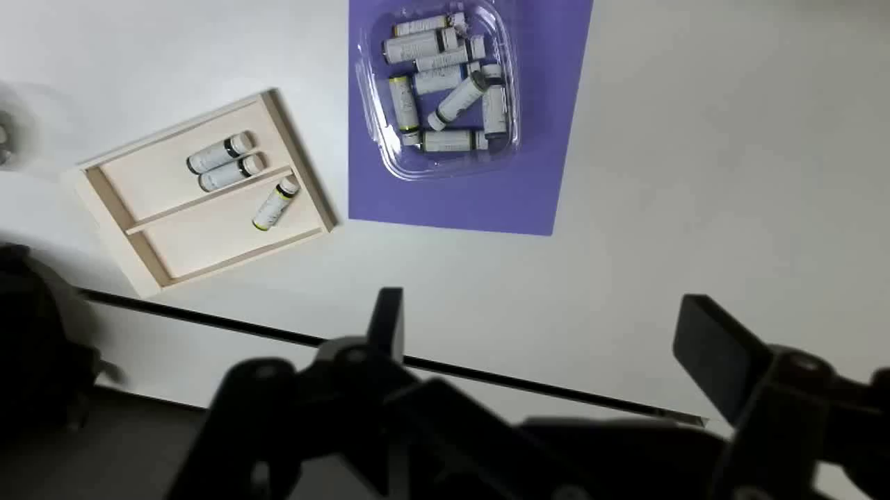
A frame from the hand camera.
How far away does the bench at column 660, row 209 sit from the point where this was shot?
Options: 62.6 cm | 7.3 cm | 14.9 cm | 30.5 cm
62.6 cm
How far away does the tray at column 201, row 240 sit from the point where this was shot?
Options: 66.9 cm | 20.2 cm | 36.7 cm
66.9 cm
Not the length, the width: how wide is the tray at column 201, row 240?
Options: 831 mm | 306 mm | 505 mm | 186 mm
186 mm
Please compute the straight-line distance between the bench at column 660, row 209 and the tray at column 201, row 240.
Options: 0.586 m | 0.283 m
0.586 m
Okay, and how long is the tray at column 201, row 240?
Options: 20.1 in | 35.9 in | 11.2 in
11.2 in
